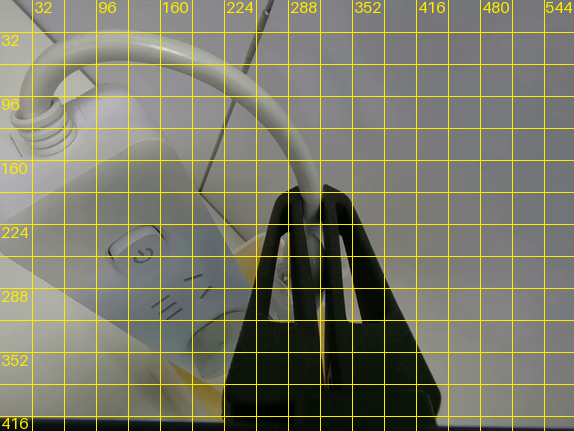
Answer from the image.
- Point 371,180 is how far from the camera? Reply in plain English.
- The estimated depth of point 371,180 from the camera is 23.6 centimeters.
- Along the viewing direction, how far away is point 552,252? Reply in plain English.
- The camera sees point 552,252 at a depth of 18.9 centimeters.
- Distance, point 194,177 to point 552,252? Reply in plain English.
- The 3D distance between point 194,177 and point 552,252 comes to 29.1 centimeters.
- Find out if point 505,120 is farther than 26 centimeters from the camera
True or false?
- false
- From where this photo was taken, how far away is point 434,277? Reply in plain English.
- Point 434,277 has a depth from the camera of 24.8 centimeters.
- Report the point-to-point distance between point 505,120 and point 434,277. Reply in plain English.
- Going straight from point 505,120 to point 434,277 covers 11.2 centimeters.
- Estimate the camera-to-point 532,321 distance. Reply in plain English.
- Point 532,321 sits 21.9 centimeters from the camera.
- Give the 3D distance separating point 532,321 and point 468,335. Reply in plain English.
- Between point 532,321 and point 468,335, the distance is 4.7 centimeters.
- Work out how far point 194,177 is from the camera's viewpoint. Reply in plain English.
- The distance from the camera to point 194,177 is 37.5 centimeters.
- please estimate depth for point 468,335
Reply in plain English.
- From the viewpoint of this photo, point 468,335 is 25.9 centimeters away.
